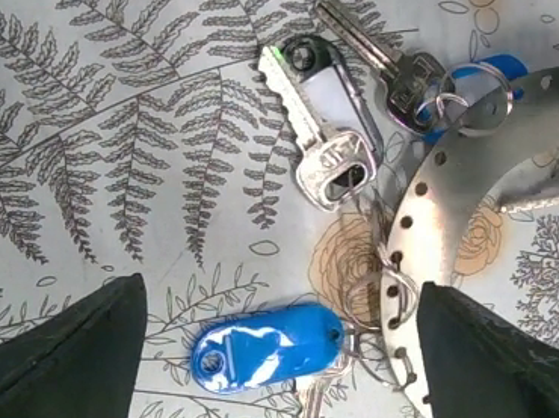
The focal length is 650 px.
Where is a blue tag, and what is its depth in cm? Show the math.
Location: (266, 349)
Edge pixels: (189, 363), (345, 329)
Size in pixels = sqrt((345 - 189)^2 + (363 - 329)^2) = 160 px
Physical size: about 5.0 cm
Depth = focal length * physical size / size in pixels = 650 * 5.0 / 160 = 20.3 cm
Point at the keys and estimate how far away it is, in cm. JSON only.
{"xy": [319, 138], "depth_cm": 19.5}
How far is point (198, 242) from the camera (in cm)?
19.0
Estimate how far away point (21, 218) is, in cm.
17.1
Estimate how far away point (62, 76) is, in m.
0.169
